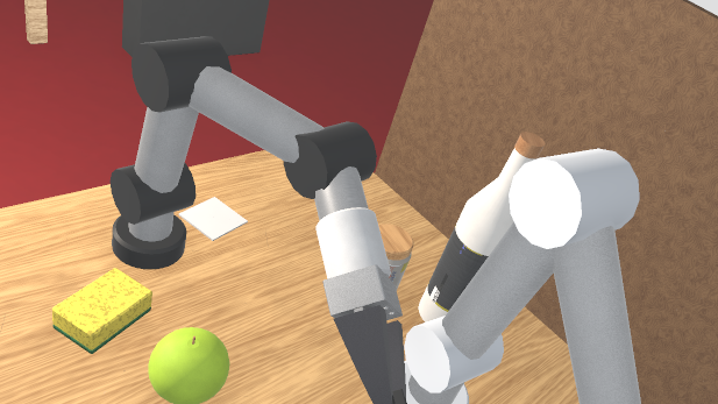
Input: Give me the range from the camera to the sponge at 101,310. (Unit: centimetres) Round it.
Output: Roughly 71 centimetres.
Input: How far from the camera would you say the tile at 213,218 is (centimetres)? Round it.
Output: Roughly 92 centimetres.
Input: Give the depth of the bottle at 476,233 relative to the camera. (Unit: centimetres) Round it.
Output: Roughly 76 centimetres.
Input: Estimate the camera's range to the spot at pixel 55,56. (Unit: centimetres) Round it.
Output: Roughly 259 centimetres.
Input: Give the depth of the spot at pixel 151,236 relative to the camera. (Unit: centimetres) Round it.
Output: Roughly 80 centimetres.
